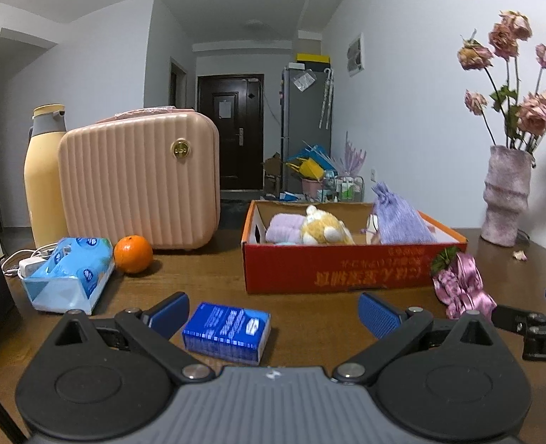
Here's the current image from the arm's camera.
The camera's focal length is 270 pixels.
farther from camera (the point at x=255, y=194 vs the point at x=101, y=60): the point at x=255, y=194
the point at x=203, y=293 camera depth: 0.33 m
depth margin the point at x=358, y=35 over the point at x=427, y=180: 0.62 m
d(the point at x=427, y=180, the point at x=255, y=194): 3.53 m
